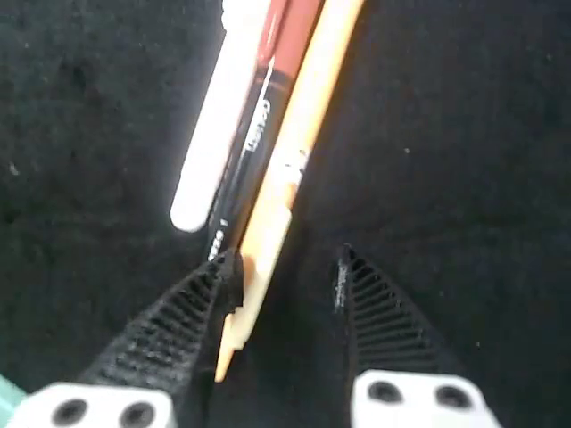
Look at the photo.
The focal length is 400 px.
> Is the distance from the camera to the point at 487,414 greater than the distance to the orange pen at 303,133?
no
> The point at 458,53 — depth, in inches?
5.1 inches
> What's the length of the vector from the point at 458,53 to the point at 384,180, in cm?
4.6 centimeters
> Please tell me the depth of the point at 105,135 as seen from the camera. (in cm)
13.9 centimeters
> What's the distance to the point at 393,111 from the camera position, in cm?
13.2 centimeters
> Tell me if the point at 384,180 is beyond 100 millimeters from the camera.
yes
